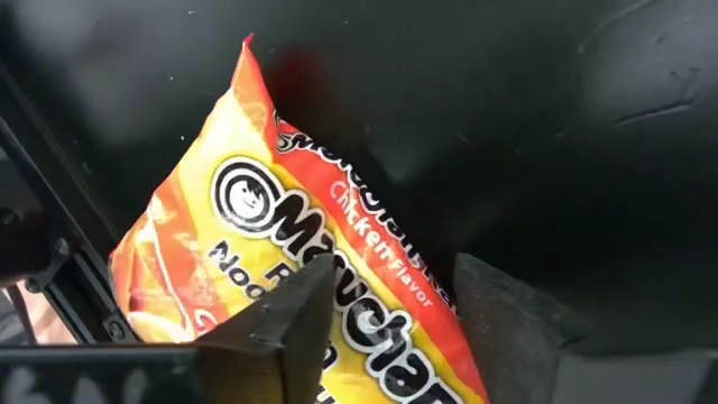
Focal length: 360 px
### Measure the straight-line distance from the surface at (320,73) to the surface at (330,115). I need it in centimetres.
1.2

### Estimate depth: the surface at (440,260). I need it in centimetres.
11.1

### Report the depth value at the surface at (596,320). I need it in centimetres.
9.9

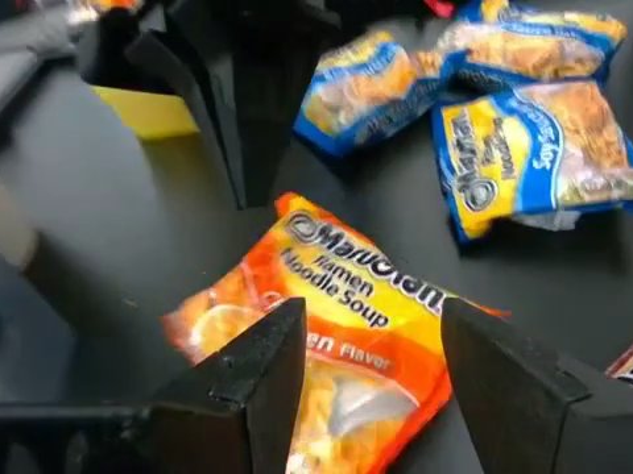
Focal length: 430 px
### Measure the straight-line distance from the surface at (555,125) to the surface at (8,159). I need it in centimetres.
47.0

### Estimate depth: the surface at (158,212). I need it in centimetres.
32.9

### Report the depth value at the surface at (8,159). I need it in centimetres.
41.8

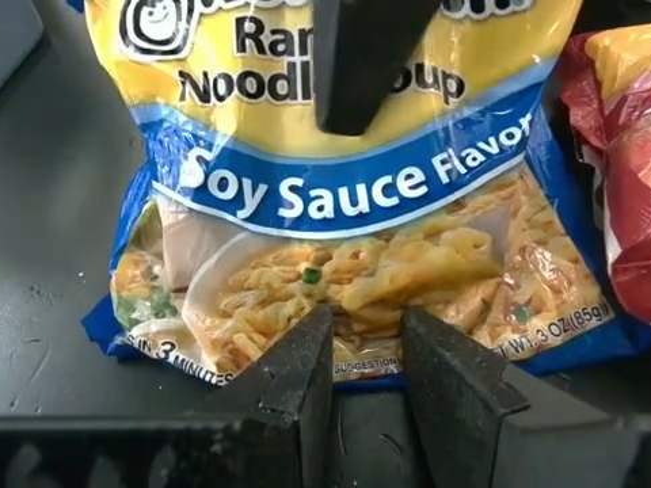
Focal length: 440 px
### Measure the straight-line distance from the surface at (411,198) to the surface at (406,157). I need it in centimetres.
0.9

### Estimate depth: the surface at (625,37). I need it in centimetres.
13.2

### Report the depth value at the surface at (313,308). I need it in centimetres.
10.0

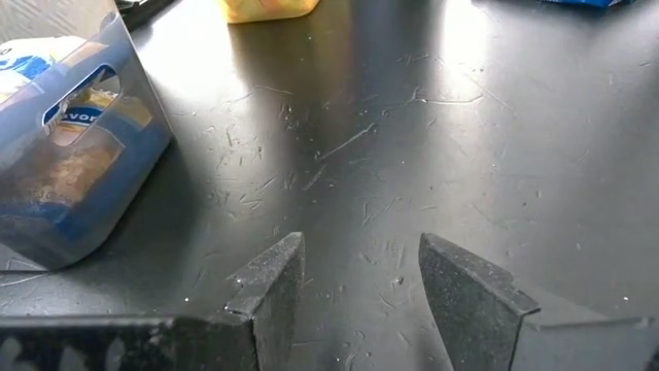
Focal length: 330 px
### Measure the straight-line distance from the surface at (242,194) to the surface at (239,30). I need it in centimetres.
25.7

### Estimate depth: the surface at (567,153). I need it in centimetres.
16.9

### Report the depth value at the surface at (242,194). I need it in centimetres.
19.0

